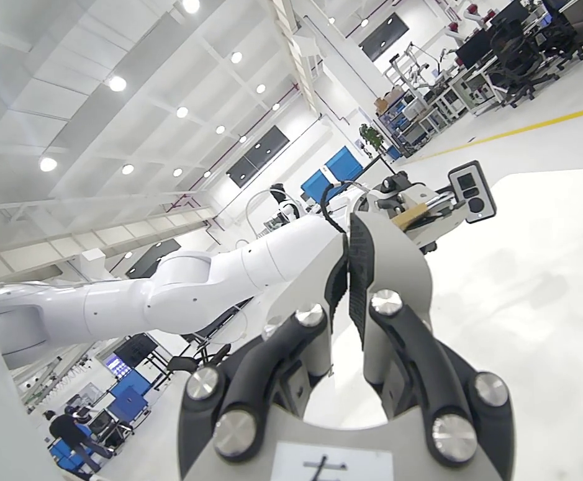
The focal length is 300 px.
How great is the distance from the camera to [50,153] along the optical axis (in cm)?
392.7

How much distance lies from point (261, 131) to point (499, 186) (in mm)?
6627

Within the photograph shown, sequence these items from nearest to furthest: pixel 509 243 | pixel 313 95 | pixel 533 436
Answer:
1. pixel 533 436
2. pixel 509 243
3. pixel 313 95

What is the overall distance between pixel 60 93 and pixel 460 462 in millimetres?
4384

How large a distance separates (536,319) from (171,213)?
7.288m

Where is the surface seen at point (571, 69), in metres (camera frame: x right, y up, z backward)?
(3.303, 2.035, -2.900)

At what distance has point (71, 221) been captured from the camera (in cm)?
532.5

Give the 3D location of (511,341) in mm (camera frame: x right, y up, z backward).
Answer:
(262, -121, -315)

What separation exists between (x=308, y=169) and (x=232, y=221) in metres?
2.035

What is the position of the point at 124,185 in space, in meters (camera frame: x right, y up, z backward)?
(-2.946, 0.981, -5.688)

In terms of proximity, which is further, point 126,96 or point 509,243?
point 126,96

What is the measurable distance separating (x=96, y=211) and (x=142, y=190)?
91.5cm

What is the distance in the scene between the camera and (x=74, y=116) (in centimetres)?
373.2

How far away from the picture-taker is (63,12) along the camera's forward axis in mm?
2652

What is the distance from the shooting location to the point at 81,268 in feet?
18.318

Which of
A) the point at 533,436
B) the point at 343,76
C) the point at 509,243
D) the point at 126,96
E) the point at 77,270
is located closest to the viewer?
the point at 533,436

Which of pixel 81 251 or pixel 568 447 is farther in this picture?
pixel 81 251

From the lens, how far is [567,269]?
316 mm

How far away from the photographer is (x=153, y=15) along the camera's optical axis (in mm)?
3177

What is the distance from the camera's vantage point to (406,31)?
5.879 meters

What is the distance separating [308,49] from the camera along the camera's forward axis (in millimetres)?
4934

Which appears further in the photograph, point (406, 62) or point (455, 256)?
point (406, 62)

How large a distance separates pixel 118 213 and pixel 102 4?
13.211 ft
